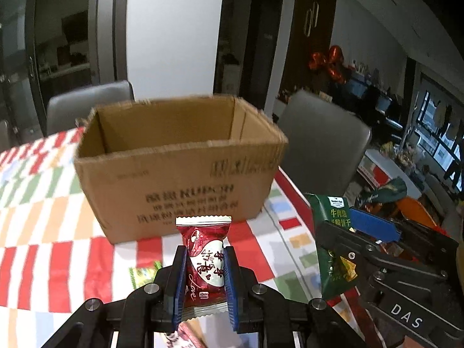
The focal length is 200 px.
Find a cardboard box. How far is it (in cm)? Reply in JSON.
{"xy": [151, 162], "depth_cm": 17.4}
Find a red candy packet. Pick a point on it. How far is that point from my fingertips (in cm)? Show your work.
Where the fingertips would meet: pixel (204, 253), depth ≈ 13.1 cm
Red candy packet: pixel (204, 233), depth ≈ 11.6 cm
Ahead = object depth - fingertip depth = 11.6 - 13.1 = -1.5 cm
Right of the fingertips ≈ 0.0 cm
Down from the fingertips ≈ -1.6 cm
Distance = √(ahead² + right² + down²) = √((-1.5)² + 0.0² + (-1.6)²) = 2.2 cm
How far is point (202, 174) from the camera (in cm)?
20.3
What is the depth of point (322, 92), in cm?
194.5
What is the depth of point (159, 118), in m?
0.282
